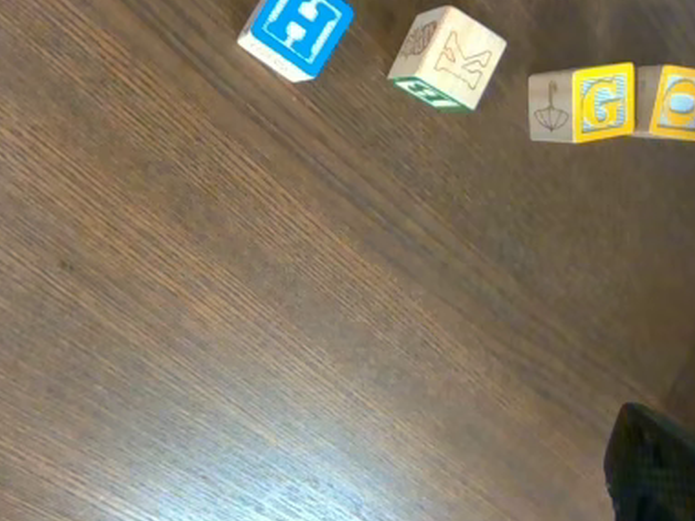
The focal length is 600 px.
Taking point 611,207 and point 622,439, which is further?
point 611,207

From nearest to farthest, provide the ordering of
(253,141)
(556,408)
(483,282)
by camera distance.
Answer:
(253,141) < (483,282) < (556,408)

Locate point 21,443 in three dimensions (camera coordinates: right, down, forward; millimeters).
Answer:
(-142, 80, 244)

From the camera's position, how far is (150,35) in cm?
22.4

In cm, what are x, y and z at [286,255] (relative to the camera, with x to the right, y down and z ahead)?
(-2.8, -0.3, 26.5)

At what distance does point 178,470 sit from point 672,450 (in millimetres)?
235

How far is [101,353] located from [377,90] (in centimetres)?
16.6

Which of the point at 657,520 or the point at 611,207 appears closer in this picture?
the point at 657,520

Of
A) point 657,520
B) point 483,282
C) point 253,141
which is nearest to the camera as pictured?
point 657,520

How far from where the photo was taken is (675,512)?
8.3cm

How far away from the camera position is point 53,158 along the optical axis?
0.223 meters

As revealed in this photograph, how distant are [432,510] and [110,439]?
0.567 feet

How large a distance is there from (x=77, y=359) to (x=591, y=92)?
24.6 centimetres

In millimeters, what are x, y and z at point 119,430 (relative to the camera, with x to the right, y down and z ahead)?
(-102, 76, 258)

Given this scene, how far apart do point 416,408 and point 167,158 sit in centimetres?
17.3

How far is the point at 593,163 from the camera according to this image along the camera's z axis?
1.008ft

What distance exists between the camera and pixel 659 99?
27.4cm

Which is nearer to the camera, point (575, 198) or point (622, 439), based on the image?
point (622, 439)

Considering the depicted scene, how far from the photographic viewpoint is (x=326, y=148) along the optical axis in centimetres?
26.0

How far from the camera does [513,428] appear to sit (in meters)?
0.330

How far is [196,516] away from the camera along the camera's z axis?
0.280 meters

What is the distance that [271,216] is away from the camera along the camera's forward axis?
0.258m
